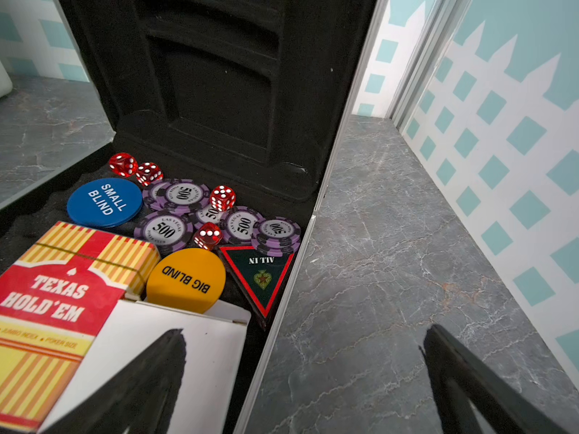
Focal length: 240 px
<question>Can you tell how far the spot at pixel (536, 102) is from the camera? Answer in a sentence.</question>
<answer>I'd say 0.249 m.</answer>
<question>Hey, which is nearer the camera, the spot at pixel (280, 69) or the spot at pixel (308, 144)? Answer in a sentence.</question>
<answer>The spot at pixel (280, 69) is nearer.</answer>
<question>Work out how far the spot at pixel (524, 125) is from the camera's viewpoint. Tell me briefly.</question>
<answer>Roughly 0.261 m.</answer>
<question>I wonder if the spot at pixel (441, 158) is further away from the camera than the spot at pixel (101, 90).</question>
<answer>yes</answer>
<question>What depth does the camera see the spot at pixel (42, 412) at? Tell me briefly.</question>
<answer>Looks like 0.112 m.</answer>
